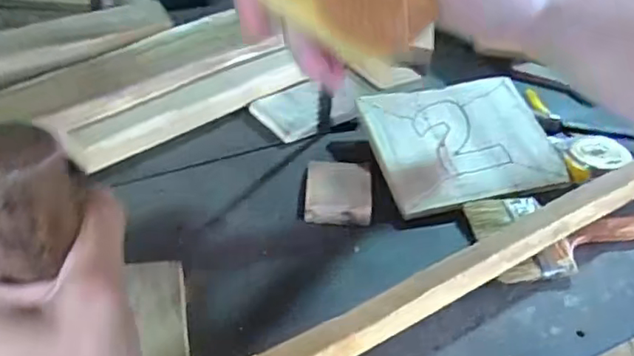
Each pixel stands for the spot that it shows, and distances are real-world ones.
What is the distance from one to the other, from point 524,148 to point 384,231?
17.9 centimetres

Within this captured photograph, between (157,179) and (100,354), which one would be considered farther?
(157,179)

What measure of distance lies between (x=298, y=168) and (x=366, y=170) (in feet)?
0.22

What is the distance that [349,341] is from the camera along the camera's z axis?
1.299 ft

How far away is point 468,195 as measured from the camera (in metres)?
0.55

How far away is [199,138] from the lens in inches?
23.53

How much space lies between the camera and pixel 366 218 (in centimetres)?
52.8

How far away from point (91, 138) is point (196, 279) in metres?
0.18

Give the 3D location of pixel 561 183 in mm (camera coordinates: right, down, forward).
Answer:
(234, 5, 566)

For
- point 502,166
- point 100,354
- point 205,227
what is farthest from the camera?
point 502,166

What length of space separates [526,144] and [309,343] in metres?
0.33

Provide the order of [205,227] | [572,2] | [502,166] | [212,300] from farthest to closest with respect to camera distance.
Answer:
1. [502,166]
2. [205,227]
3. [212,300]
4. [572,2]

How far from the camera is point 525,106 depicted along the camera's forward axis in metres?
0.63

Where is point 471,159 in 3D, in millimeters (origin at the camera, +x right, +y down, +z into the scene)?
(150, -18, 574)

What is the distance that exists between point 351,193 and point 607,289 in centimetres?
23.2

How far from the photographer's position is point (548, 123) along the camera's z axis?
0.63 m

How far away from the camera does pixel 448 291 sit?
44.2cm

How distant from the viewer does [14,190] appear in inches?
7.75

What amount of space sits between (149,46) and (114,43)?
0.04 metres

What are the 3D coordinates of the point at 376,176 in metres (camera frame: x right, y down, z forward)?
(0.057, -0.002, 0.564)

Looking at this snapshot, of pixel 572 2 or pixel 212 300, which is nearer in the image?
pixel 572 2

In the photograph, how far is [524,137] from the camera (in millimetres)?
596

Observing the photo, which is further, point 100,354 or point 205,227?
point 205,227
